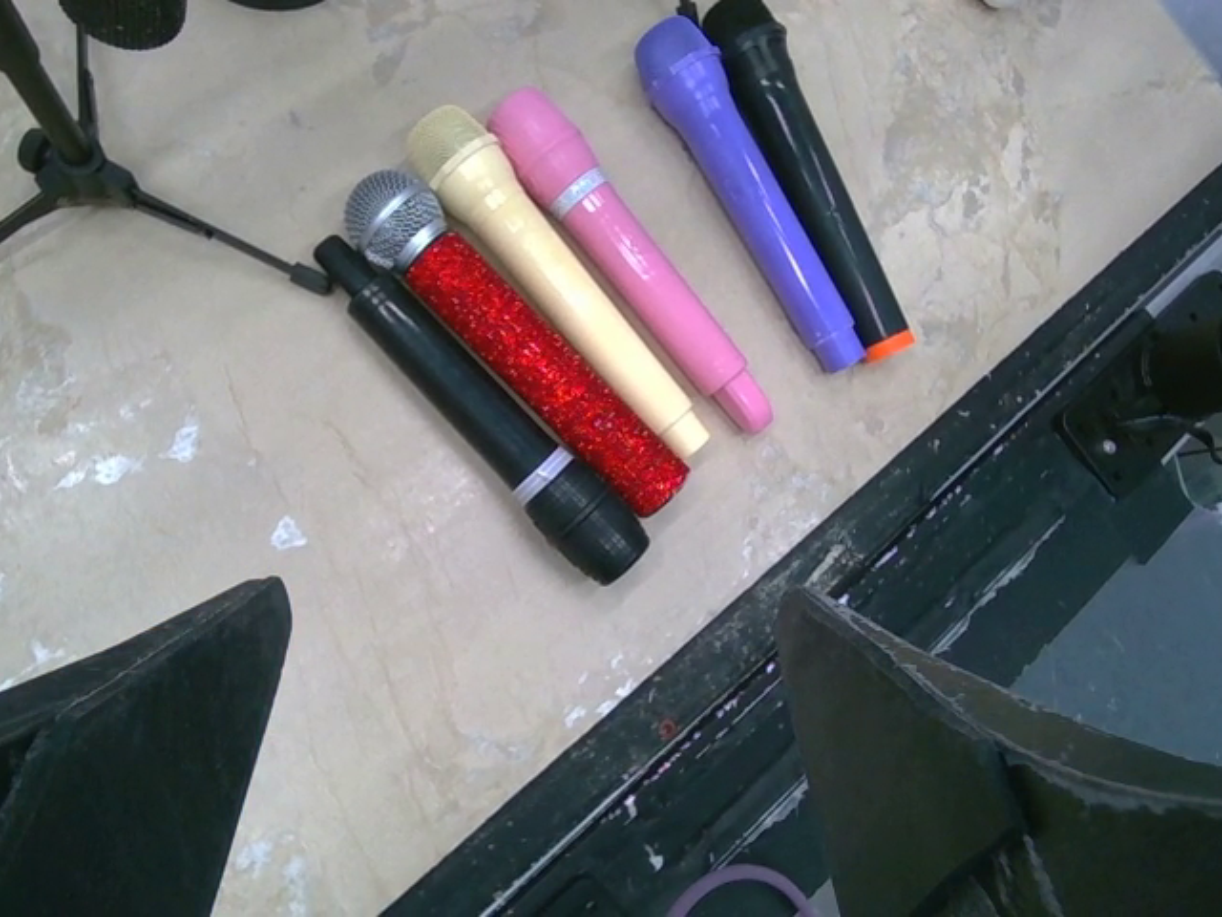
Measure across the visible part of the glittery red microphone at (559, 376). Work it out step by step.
Real size ≈ 22.7 cm
Edge pixels: (358, 186), (677, 488)
Apparent size = √((677 − 358)² + (488 − 186)²) = 439 px
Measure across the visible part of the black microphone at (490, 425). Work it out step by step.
Real size ≈ 23.4 cm
Edge pixels: (315, 250), (630, 566)
Apparent size = √((630 − 315)² + (566 − 250)²) = 446 px
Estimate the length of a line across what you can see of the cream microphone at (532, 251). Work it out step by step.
Real size ≈ 23.1 cm
Edge pixels: (425, 116), (692, 453)
Apparent size = √((692 − 425)² + (453 − 116)²) = 430 px
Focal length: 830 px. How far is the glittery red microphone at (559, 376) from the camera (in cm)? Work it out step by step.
Depth = focal length × real size / apparent size = 830 × 22.7 / 439 = 42.9 cm
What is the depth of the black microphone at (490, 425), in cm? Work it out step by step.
Depth = focal length × real size / apparent size = 830 × 23.4 / 446 = 43.5 cm
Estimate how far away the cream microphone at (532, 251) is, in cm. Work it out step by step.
Depth = focal length × real size / apparent size = 830 × 23.1 / 430 = 44.6 cm
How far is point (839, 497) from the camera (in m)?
0.505
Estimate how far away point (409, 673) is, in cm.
42.6
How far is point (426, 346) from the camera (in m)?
0.427
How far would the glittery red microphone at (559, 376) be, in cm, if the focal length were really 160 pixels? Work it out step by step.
Depth = focal length × real size / apparent size = 160 × 22.7 / 439 = 8.3 cm
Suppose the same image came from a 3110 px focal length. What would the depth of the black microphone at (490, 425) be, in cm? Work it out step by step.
Depth = focal length × real size / apparent size = 3110 × 23.4 / 446 = 163.2 cm
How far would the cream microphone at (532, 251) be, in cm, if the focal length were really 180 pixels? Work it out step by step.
Depth = focal length × real size / apparent size = 180 × 23.1 / 430 = 9.7 cm
